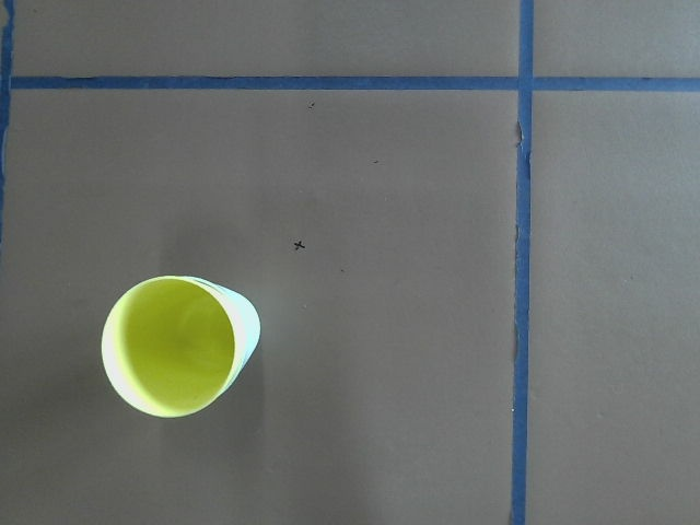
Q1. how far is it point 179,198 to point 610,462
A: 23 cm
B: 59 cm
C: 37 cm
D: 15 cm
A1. C

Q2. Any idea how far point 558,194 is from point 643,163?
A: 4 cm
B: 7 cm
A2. B

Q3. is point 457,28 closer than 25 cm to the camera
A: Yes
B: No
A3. B

